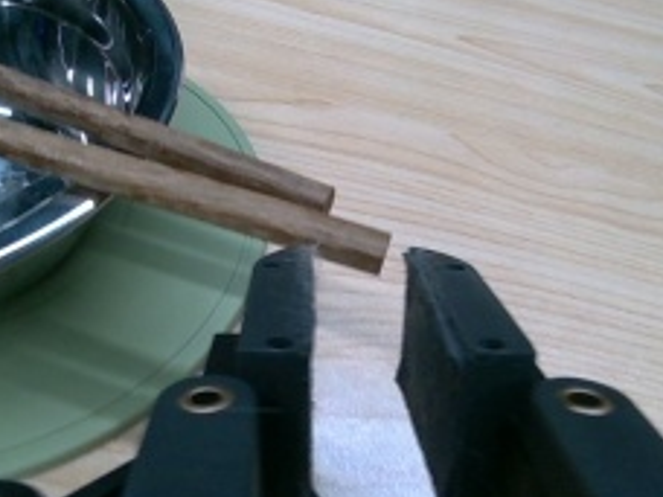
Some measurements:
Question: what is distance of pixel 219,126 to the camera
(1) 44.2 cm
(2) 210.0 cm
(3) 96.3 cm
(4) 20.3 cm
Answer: (4) 20.3 cm

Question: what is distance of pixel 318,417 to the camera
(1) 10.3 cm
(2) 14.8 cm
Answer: (2) 14.8 cm

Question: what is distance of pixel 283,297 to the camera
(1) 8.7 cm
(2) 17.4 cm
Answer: (1) 8.7 cm

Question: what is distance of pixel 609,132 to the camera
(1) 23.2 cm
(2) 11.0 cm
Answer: (1) 23.2 cm

